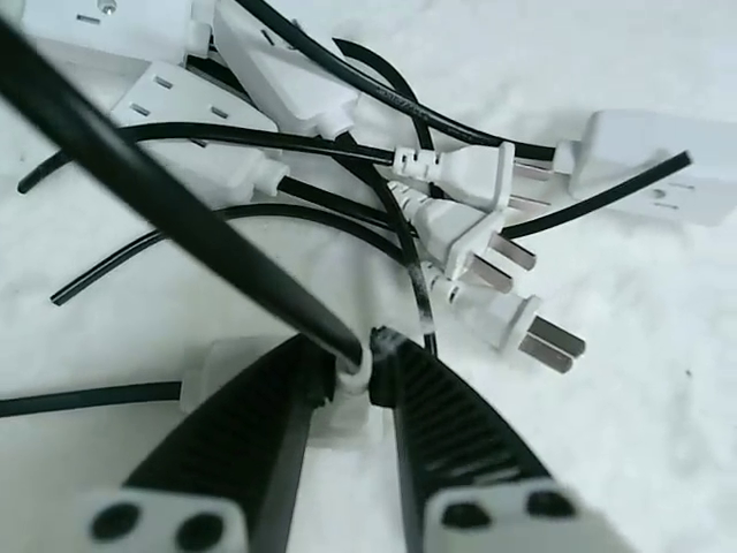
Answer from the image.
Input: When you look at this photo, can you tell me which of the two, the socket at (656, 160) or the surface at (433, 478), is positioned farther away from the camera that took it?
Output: socket at (656, 160)
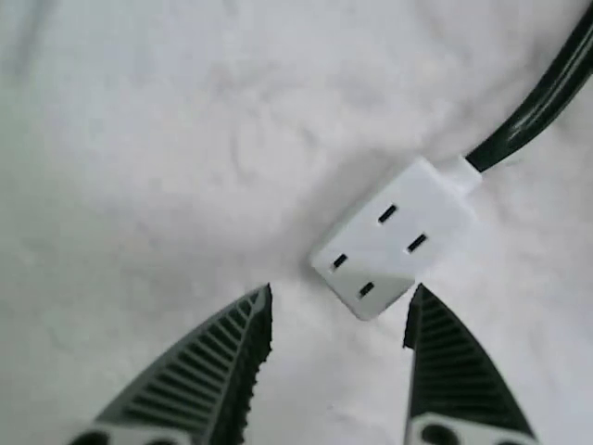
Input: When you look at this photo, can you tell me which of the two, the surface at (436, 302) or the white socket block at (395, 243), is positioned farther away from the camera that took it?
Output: white socket block at (395, 243)
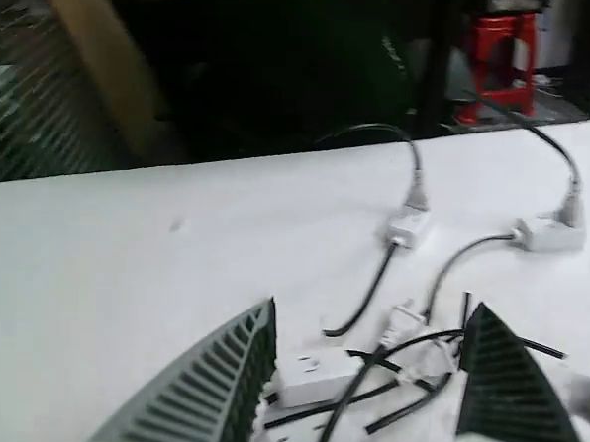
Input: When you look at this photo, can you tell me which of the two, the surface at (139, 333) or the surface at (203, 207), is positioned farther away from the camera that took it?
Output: surface at (203, 207)
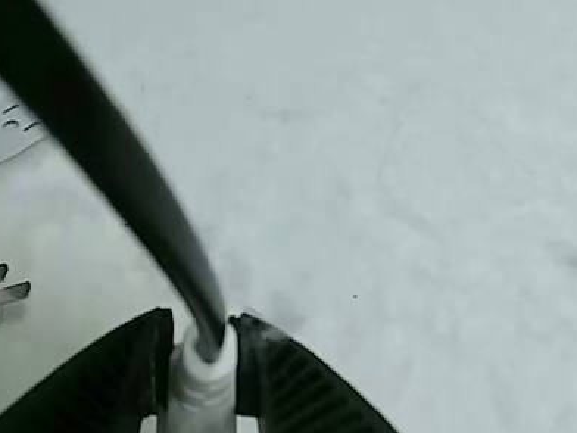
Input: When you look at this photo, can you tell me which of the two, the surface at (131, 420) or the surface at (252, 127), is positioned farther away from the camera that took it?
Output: surface at (252, 127)
